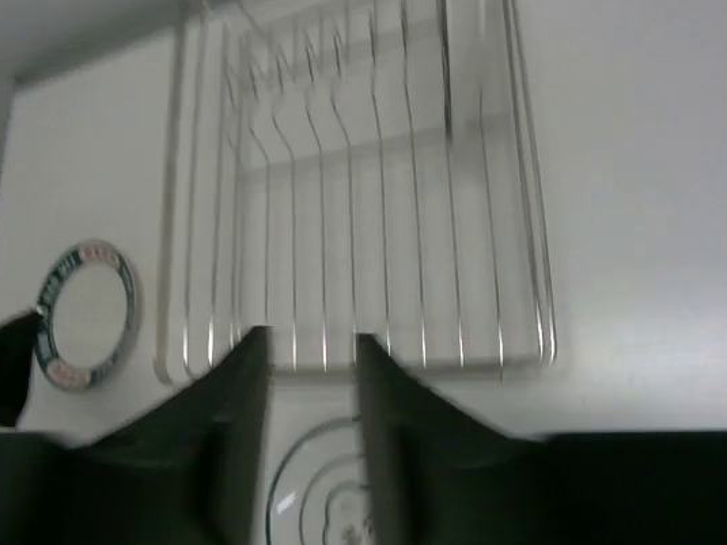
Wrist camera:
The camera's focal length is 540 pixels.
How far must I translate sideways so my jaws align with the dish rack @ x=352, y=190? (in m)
right: 0.038 meters
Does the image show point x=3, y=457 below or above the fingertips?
below
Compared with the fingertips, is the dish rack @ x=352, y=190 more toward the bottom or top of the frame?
top
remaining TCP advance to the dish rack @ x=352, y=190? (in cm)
30.6 centimeters
